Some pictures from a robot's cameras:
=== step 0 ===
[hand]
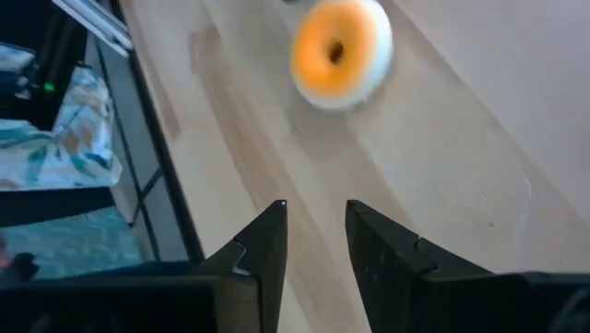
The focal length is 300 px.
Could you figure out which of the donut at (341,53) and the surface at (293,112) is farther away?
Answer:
The surface at (293,112).
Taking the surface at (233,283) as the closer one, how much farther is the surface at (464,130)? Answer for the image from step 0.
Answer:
Around 72 mm, I think.
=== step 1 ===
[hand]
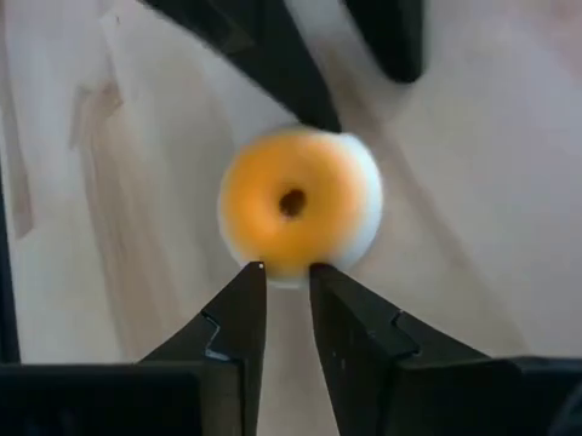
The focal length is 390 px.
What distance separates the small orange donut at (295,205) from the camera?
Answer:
I'd say 124 mm.
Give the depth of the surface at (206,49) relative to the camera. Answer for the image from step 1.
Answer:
The surface at (206,49) sits about 165 mm away.
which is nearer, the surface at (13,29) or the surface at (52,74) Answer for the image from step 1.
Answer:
The surface at (52,74) is nearer the lens.
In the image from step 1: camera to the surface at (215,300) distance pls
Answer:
79 mm or so.
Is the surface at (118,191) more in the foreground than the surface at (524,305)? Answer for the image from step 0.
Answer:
no
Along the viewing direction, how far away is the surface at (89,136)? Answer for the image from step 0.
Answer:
The camera is 2515 mm from the surface at (89,136).
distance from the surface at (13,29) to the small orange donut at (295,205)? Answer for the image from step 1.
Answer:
I get 257 mm.
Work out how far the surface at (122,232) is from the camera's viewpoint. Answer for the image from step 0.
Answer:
Maybe 2543 mm.
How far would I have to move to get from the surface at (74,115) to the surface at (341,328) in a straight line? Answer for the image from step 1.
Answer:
About 187 mm, straight-line.
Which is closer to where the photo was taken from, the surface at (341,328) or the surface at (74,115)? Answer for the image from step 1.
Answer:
The surface at (341,328) is nearer the lens.
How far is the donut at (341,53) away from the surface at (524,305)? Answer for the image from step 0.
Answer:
123 mm
